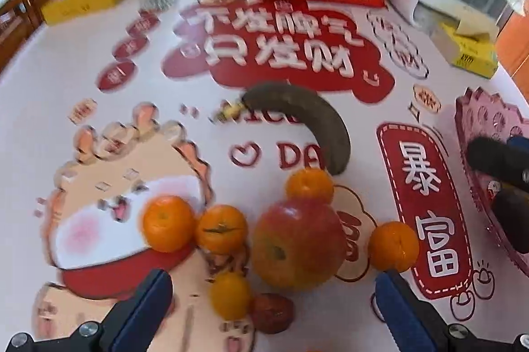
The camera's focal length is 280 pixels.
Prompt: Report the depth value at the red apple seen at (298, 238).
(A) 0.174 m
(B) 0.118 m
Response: (A)

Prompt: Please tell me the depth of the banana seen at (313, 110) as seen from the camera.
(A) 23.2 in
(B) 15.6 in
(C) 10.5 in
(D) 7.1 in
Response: (C)

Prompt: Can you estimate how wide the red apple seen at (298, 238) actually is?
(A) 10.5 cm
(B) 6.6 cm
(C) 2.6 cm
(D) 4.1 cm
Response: (B)

